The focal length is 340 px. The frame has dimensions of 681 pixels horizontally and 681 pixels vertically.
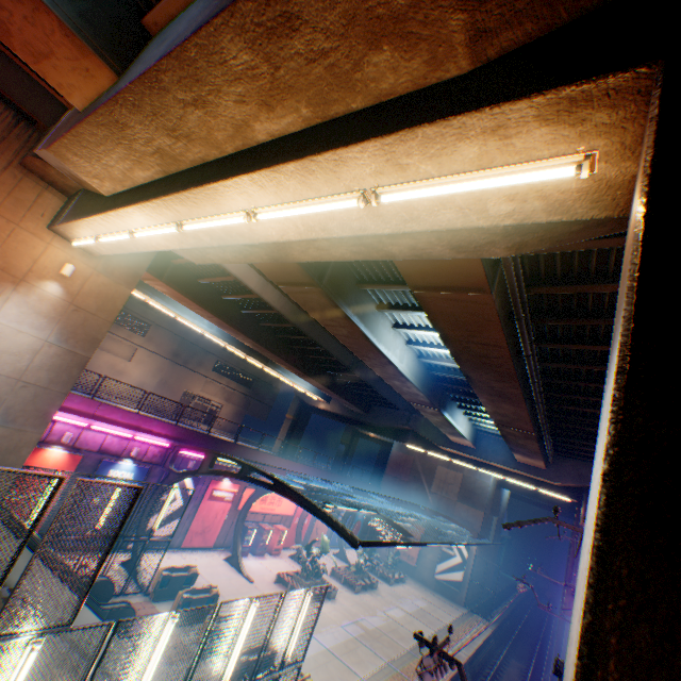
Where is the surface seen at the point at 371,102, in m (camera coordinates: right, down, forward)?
(0.37, -2.82, 4.03)

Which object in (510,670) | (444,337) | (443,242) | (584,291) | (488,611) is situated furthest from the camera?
(488,611)

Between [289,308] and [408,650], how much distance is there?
2204cm

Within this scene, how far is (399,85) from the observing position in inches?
147

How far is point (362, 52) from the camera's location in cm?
358

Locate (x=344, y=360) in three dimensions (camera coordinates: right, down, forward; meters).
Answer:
(0.29, 1.52, 26.22)

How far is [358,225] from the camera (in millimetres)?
5219

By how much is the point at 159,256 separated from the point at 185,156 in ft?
44.0

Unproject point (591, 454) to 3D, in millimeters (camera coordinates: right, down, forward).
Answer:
(17640, 8052, 23969)

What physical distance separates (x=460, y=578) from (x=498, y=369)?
32182mm

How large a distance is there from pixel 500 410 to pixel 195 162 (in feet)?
53.7

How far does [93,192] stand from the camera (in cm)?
1036

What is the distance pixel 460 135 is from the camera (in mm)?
3350

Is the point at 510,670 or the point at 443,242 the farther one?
the point at 510,670

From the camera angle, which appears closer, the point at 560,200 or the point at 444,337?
the point at 560,200

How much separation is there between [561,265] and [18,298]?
16.5 meters

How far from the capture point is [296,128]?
4770 mm

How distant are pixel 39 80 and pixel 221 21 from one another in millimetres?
9585

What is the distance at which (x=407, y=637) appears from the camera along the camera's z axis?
22188 mm

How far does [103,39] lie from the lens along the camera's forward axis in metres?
6.05

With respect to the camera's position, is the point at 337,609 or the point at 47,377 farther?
the point at 337,609

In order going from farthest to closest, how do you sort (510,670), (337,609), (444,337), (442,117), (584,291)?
(510,670) → (337,609) → (444,337) → (584,291) → (442,117)

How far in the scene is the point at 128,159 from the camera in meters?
7.03
